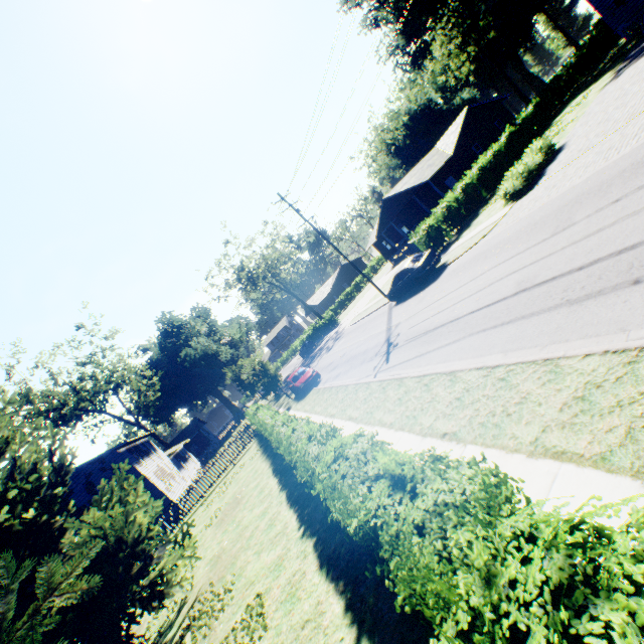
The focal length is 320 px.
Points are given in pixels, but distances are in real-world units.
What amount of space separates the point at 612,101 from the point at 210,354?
6365cm

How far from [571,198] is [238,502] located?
18.8m

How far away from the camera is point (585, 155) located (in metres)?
13.1

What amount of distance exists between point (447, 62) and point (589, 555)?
84164mm

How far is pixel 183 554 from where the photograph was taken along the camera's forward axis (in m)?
11.7

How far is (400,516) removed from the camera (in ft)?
10.0

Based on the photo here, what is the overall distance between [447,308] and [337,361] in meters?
12.2

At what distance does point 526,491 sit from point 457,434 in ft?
6.53

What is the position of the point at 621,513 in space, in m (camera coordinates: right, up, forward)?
(2.96, -1.90, 3.18)

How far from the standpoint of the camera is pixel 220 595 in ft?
31.2

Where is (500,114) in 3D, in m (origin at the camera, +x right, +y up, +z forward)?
(19.03, 22.14, 34.31)

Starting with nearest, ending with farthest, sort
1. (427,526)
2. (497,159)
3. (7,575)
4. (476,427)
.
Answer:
(427,526) < (7,575) < (476,427) < (497,159)

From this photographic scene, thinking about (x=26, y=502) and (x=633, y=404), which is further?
(x=26, y=502)

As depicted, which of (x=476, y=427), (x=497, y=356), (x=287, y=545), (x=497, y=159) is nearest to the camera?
(x=476, y=427)

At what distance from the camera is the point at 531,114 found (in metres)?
29.6

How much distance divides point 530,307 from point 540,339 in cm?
152

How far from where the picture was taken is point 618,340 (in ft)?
16.2

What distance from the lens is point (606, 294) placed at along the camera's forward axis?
5918 millimetres

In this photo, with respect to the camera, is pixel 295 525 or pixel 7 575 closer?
pixel 7 575

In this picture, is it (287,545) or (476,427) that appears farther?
(287,545)

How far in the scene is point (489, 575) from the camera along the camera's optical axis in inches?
81.0

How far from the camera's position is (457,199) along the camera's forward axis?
24.8 m

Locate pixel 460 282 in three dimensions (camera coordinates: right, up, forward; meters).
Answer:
(5.93, 1.70, 13.80)
